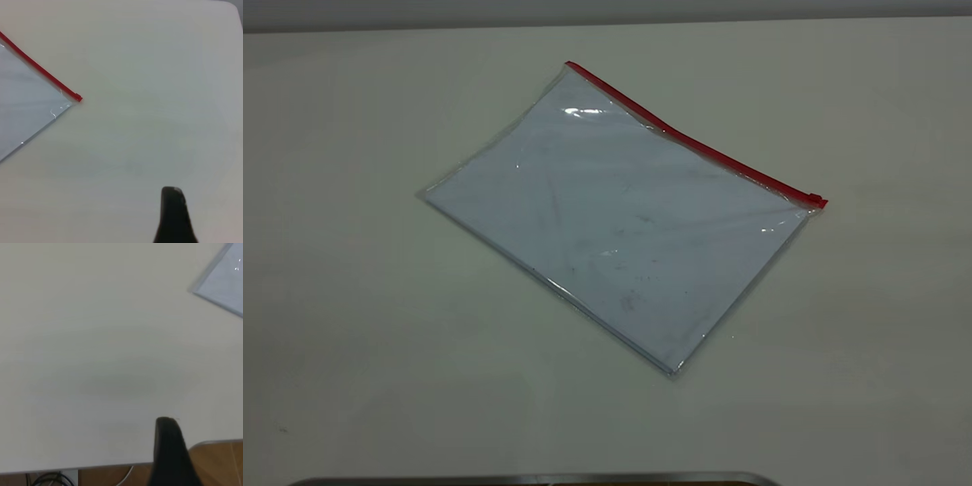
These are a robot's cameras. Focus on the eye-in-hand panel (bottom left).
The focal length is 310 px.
Between the spot at pixel column 47, row 457 and the spot at pixel column 145, row 283, which is nearer the lens?
=> Of the spot at pixel column 47, row 457 and the spot at pixel column 145, row 283, the one nearer the lens is the spot at pixel column 47, row 457.
the depth at the spot at pixel column 203, row 272?
=> The spot at pixel column 203, row 272 is at a depth of 22.1in.
From the camera's point of view, which is nearer: the spot at pixel column 106, row 332 or the spot at pixel column 68, row 447?
=> Of the spot at pixel column 106, row 332 and the spot at pixel column 68, row 447, the one in front from the camera's view is the spot at pixel column 68, row 447.
Kindly provide the distance between the spot at pixel column 68, row 447 and the spot at pixel column 216, row 278.
=> The distance separating the spot at pixel column 68, row 447 and the spot at pixel column 216, row 278 is roughly 15.0in.
Quick one: depth of the spot at pixel column 159, row 368?
=> The camera is separated from the spot at pixel column 159, row 368 by 19.0in.
Estimate the camera's range to the spot at pixel column 216, row 278.
=> Seen from the camera, the spot at pixel column 216, row 278 lies at a depth of 21.9in.
Taking depth into account, what's the distance between the spot at pixel column 47, row 457 and the spot at pixel column 106, row 332?
=> As the crow flies, the spot at pixel column 47, row 457 to the spot at pixel column 106, row 332 is 8.5in.
